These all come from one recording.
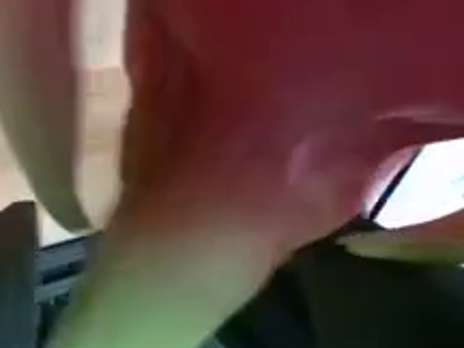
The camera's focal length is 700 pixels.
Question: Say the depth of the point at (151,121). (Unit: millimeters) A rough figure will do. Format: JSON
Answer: {"value_mm": 77}

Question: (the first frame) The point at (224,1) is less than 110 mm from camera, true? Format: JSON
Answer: {"value": true}

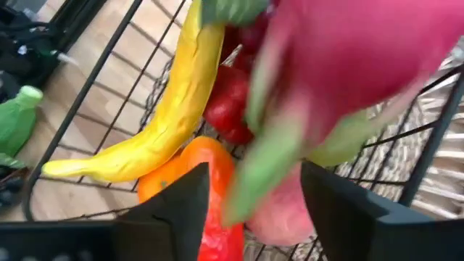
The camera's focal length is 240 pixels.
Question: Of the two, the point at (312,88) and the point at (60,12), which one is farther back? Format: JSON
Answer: {"value": "point at (60,12)"}

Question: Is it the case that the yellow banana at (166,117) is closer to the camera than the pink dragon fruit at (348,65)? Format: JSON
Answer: {"value": false}

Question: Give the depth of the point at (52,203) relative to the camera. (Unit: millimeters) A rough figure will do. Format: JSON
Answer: {"value_mm": 341}

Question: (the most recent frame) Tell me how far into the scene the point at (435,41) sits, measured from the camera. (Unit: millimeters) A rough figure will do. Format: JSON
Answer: {"value_mm": 99}

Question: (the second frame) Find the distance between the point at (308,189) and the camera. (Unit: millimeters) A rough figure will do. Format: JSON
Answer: {"value_mm": 97}

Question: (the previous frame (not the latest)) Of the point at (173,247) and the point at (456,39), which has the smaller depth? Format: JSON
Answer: {"value": "point at (456,39)"}

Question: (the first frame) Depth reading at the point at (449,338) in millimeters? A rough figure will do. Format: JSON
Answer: {"value_mm": 74}

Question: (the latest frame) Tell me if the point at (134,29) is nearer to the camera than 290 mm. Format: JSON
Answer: {"value": false}

